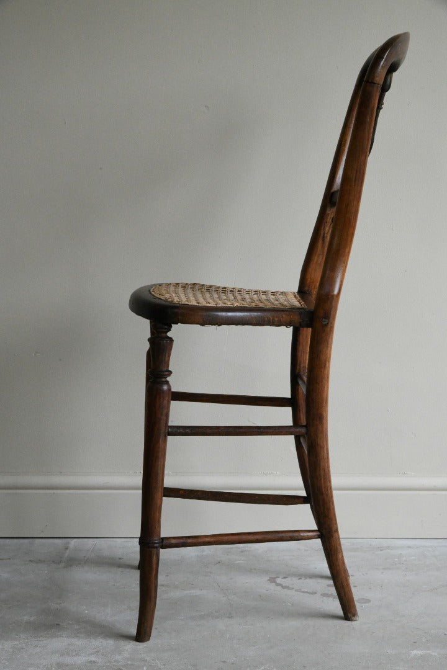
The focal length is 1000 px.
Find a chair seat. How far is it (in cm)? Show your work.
Location: (220, 306)
Edges: (129, 301), (311, 309)
Size in pixels = √((311 - 129)² + (309 - 301)²) = 182 px
True size ≈ 24.8 cm
Distance from the camera = focal length × true size / size in pixels = 1000 × 24.8 / 182 = 136.3 cm
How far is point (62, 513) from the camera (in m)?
1.727
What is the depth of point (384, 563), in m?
1.651
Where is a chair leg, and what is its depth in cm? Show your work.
Location: (154, 471)
Edges: (143, 641), (162, 324)
Size in pixels = √((162 - 143)² + (641 - 324)²) = 318 px
True size ≈ 43.1 cm
Distance from the camera = focal length × true size / size in pixels = 1000 × 43.1 / 318 = 135.5 cm
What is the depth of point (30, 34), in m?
1.636
